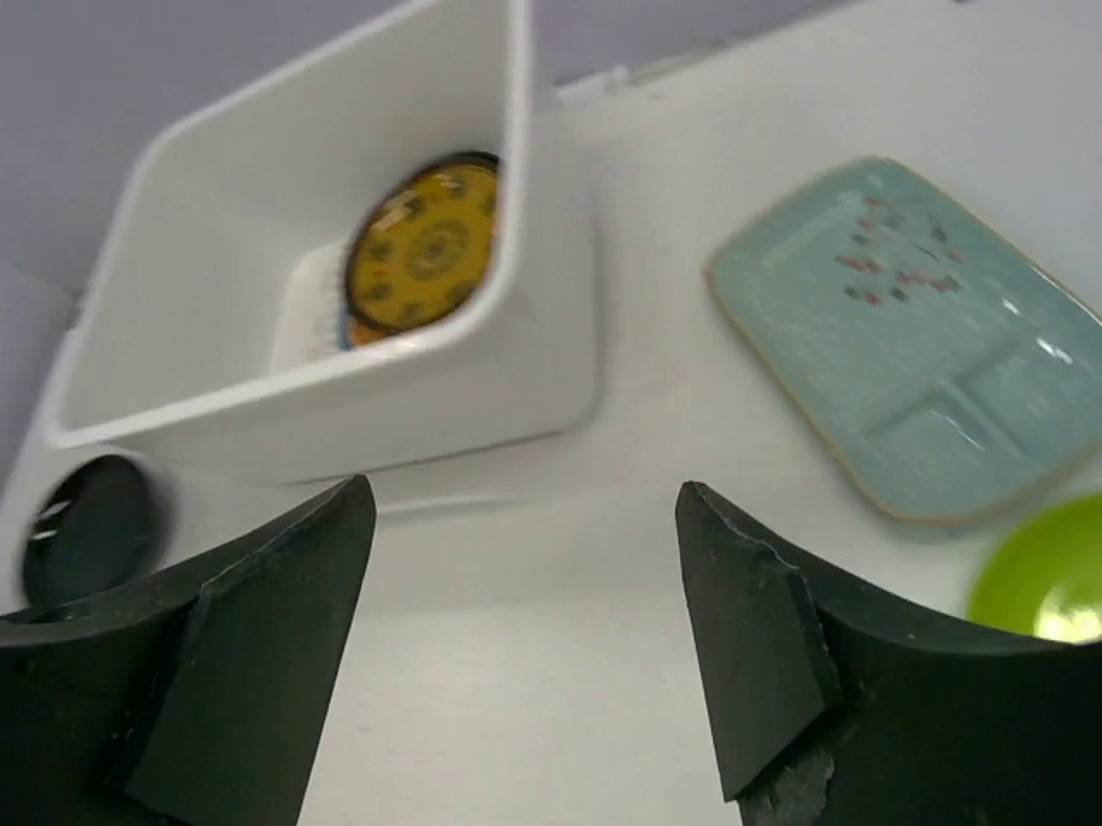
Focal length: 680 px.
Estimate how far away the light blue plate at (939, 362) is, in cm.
33.4
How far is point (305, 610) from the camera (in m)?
0.11
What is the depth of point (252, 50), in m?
0.58
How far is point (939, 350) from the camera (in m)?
0.35
